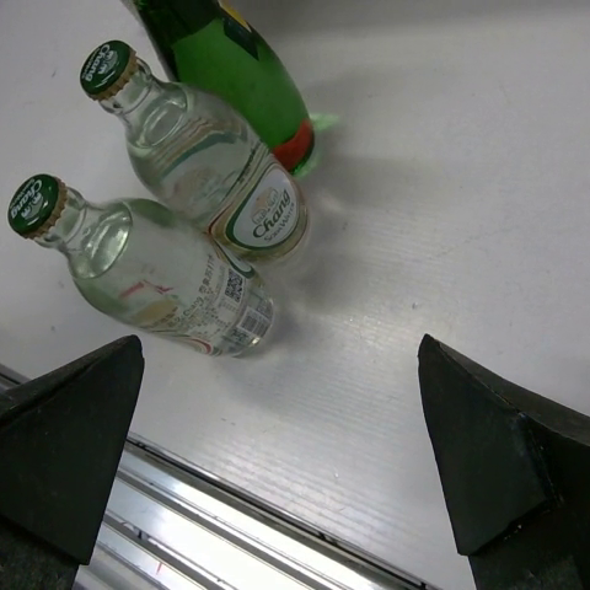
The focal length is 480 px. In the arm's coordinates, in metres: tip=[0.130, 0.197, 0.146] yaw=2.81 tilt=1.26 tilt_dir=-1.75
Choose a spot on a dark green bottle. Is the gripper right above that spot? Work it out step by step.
Dark green bottle: at (209, 49)
Going straight down, the gripper lands at: (395, 405)
Error right in the picture ≈ -0.059 m
Error up in the picture ≈ 0.177 m
Picture right, in the arm's axes = (cos(yaw), sin(yaw)) = (cos(2.81), sin(2.81)) = (-0.946, 0.326)
Picture up, in the arm's axes = (-sin(yaw), cos(yaw)) = (-0.326, -0.946)
Move = error right * picture right + error up * picture up = -0.059 * (-0.946, 0.326) + 0.177 * (-0.326, -0.946) = (-0.002, -0.187) m
Goal = tip + move = (0.130, 0.197) + (-0.002, -0.187) = (0.128, 0.010) m
Distance to move = sqrt((-0.002)^2 + (-0.187)^2) = 0.187 m
Lined up (within 0.02 m)? 0.187 >= 0.02, so no
